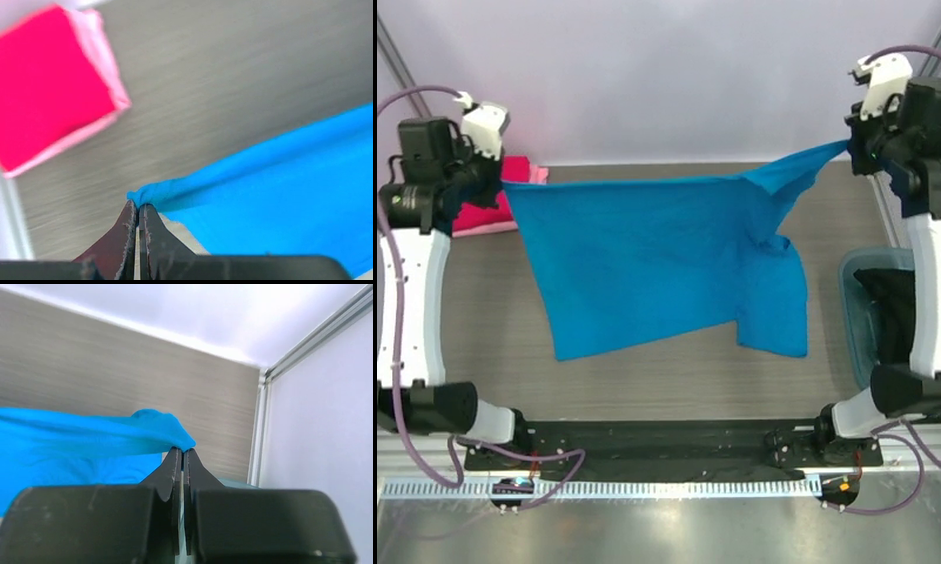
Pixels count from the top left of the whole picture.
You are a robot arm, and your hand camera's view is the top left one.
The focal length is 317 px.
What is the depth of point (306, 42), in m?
0.481
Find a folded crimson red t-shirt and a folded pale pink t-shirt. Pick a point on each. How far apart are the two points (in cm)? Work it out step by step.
Folded crimson red t-shirt: at (34, 82), depth ≈ 48.7 cm
Folded pale pink t-shirt: at (104, 50), depth ≈ 52.5 cm
Offset in the image plane ≈ 12.2 cm
Depth offset = 52.5 - 48.7 = 3.8 cm
Straight-line distance = √(offset in the image plane² + depth offset²) = √(12.2² + 3.8²) = 12.8 cm
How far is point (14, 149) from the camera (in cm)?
49.2
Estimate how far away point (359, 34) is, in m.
0.468
